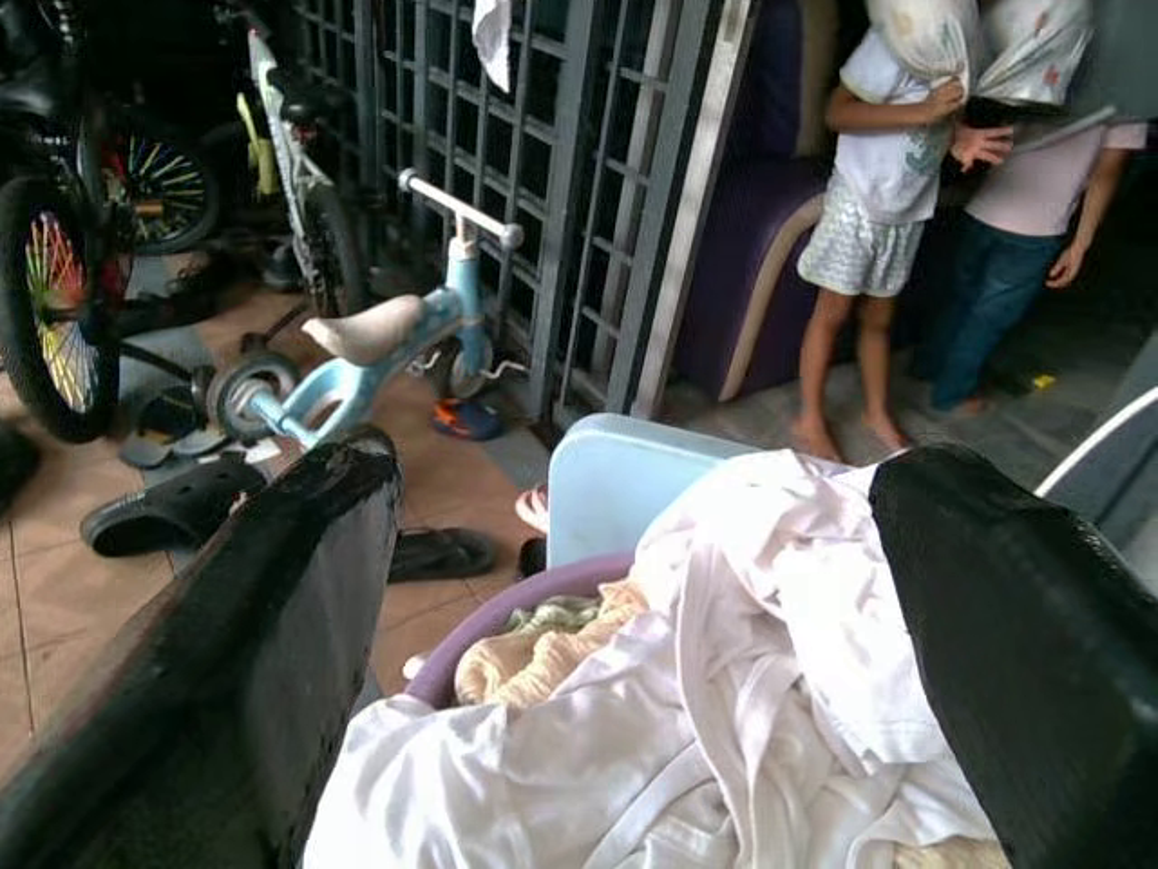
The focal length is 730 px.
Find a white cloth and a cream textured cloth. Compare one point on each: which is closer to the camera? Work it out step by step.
White cloth: pixel (891, 171), depth ≈ 123.7 cm
Cream textured cloth: pixel (512, 670), depth ≈ 34.8 cm
Comparison: 34.8 < 123.7
Closer: cream textured cloth
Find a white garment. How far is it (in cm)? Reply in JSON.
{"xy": [493, 35], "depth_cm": 122.1}
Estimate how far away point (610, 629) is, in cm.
37.5
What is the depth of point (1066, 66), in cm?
117.0
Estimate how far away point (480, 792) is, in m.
0.268
